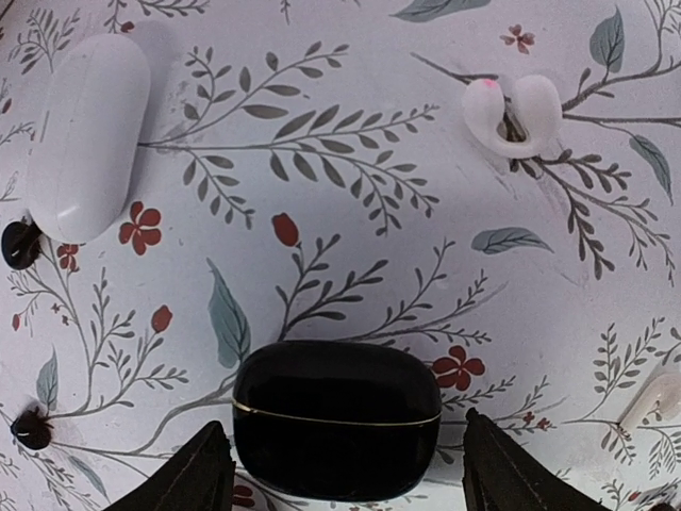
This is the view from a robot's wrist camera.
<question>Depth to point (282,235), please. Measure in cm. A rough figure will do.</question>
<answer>10 cm</answer>
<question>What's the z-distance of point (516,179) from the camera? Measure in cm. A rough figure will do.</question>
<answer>9 cm</answer>
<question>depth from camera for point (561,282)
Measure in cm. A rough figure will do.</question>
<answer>9 cm</answer>
